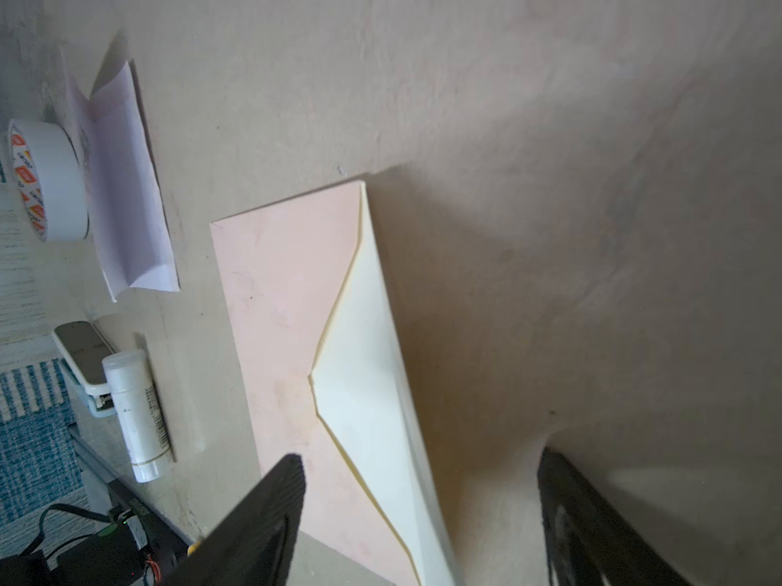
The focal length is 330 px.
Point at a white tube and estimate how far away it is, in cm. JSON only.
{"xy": [130, 381], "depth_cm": 25.2}
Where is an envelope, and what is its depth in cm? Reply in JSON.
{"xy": [328, 395], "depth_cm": 14.7}
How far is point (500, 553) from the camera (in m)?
0.112
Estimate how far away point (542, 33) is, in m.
0.077
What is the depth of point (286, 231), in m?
0.140
